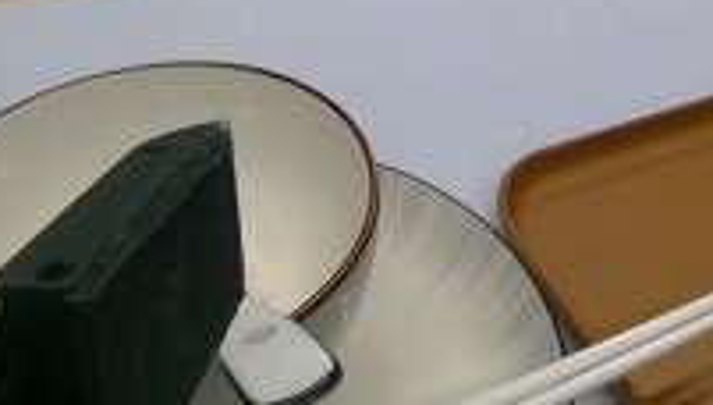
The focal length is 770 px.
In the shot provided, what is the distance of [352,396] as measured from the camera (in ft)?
0.755

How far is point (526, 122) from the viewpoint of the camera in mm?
325

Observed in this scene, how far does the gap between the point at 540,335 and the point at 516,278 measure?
2.0 cm

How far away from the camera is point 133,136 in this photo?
0.240 meters

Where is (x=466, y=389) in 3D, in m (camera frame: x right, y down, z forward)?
(0.033, 0.054, 0.228)

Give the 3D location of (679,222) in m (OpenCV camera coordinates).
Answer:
(0.121, 0.008, 0.278)

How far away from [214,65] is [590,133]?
15.1 centimetres

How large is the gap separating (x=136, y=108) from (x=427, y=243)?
0.328ft

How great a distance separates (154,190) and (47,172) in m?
0.162

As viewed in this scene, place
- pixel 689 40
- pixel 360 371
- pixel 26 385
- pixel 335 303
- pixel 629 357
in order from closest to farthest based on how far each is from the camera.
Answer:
pixel 26 385
pixel 335 303
pixel 629 357
pixel 360 371
pixel 689 40

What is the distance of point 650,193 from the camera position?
289mm

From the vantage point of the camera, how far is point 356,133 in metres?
0.214

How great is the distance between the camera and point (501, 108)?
333 mm

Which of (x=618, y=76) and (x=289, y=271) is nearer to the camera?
(x=289, y=271)

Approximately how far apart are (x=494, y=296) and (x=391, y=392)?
1.63 inches

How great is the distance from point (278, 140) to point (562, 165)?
0.120m

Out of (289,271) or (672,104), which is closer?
(289,271)

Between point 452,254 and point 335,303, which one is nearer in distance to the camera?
point 335,303

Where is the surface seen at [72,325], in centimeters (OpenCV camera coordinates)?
(-2.3, 1.0, 6.7)

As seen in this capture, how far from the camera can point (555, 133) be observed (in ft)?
1.048

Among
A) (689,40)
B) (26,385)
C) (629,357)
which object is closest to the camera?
(26,385)

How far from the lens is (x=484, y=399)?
20.3cm

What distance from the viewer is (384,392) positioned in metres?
0.230
